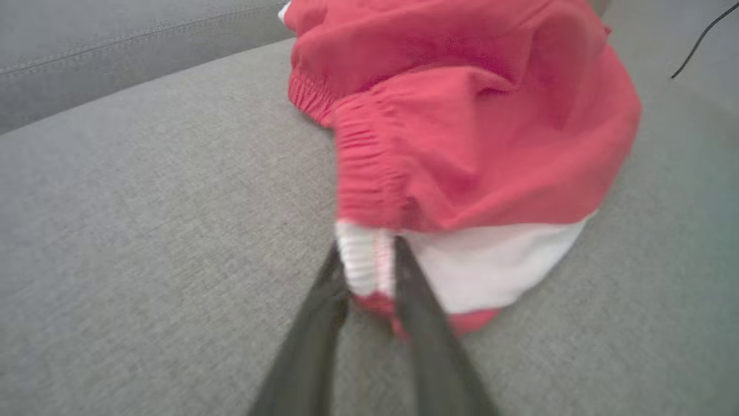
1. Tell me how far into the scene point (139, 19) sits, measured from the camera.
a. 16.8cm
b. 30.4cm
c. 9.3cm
b.
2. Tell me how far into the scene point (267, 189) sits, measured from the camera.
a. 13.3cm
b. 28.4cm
a.
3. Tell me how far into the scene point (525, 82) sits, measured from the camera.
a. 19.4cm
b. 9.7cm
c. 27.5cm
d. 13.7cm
d.
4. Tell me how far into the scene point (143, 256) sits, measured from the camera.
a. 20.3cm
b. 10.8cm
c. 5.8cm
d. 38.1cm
b.
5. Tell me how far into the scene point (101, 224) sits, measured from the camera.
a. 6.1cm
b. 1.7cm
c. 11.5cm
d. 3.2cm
c.
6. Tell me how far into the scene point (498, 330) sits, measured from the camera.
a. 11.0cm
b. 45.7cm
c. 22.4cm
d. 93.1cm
a.
